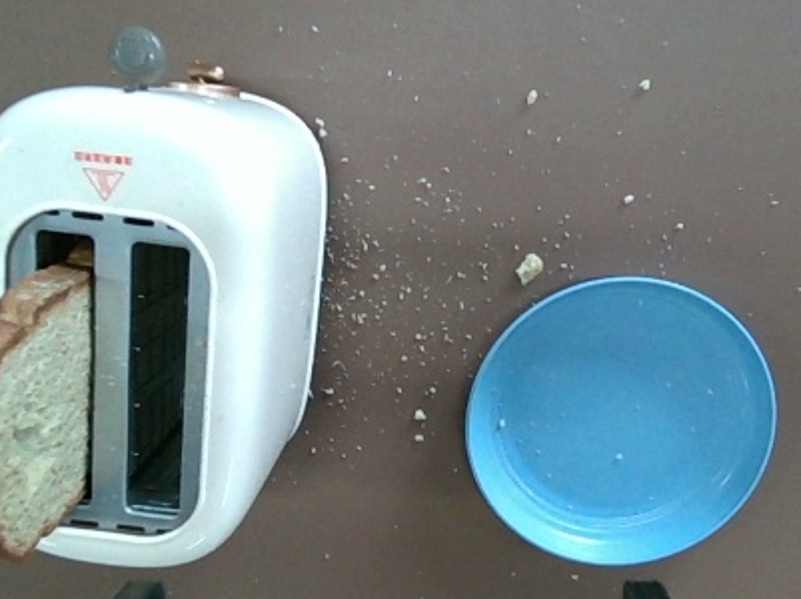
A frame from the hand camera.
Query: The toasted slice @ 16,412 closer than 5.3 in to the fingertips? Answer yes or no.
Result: no
